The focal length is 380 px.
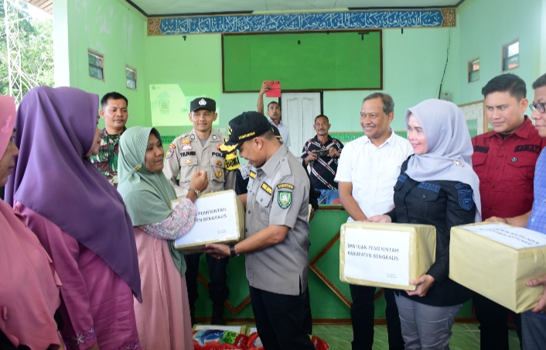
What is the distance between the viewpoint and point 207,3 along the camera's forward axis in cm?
658

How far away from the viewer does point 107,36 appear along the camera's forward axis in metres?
5.65

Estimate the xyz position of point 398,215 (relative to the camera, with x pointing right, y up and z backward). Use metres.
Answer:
(0.58, -0.19, -1.76)

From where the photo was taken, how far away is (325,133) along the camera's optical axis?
4.83 m

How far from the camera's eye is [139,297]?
5.01ft

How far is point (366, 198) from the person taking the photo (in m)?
2.32

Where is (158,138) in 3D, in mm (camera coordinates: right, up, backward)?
(-583, 184, -1952)

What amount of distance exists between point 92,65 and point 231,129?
4202 mm

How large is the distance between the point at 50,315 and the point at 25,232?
24 cm

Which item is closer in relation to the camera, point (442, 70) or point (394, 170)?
point (394, 170)

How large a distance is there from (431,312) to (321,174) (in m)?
3.04

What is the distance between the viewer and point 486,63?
5.84 metres

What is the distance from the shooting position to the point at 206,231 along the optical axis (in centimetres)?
190

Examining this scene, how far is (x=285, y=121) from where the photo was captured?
7.07 m

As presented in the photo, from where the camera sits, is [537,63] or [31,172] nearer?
[31,172]

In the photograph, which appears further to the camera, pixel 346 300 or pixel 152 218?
pixel 346 300

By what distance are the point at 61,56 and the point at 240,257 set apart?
345cm

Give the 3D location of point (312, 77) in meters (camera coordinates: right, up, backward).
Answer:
(0.73, 1.79, -7.01)

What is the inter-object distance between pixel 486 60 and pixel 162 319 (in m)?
6.07

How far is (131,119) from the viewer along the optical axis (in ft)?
21.7

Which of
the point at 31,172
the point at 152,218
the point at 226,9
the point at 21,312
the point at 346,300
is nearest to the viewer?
the point at 21,312

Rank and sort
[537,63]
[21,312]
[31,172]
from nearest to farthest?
[21,312]
[31,172]
[537,63]

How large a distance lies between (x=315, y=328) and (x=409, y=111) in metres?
1.94
